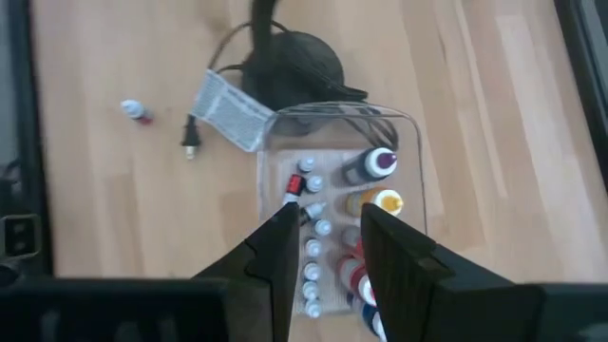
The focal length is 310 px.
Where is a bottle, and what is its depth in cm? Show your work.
Position in the image: (372, 165)
Edge pixels: (365, 150), (373, 182)
Size in pixels = √((373 - 365)² + (182 - 150)²) = 33 px
True size ≈ 3.4 cm
Depth = focal length × true size / size in pixels = 310 × 3.4 / 33 = 31.9 cm
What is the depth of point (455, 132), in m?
0.416
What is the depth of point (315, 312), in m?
0.329
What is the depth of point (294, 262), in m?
0.093
